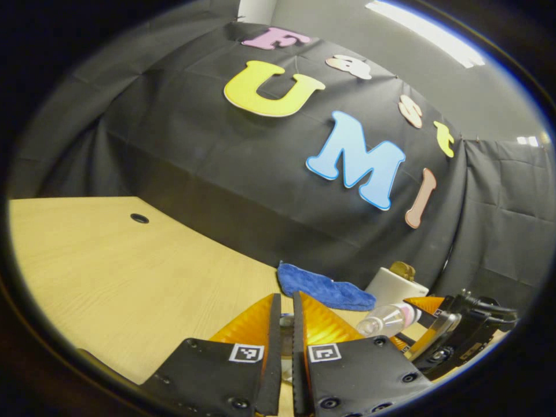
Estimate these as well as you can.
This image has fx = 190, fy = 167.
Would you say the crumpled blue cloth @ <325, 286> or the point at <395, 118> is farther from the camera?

The point at <395, 118>

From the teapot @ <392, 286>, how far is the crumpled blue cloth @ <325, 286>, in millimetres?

244 mm

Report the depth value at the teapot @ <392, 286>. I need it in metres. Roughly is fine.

0.49 m

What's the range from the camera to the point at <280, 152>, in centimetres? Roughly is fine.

61 cm

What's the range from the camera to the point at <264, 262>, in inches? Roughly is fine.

24 in

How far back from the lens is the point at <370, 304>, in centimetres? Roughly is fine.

48 cm

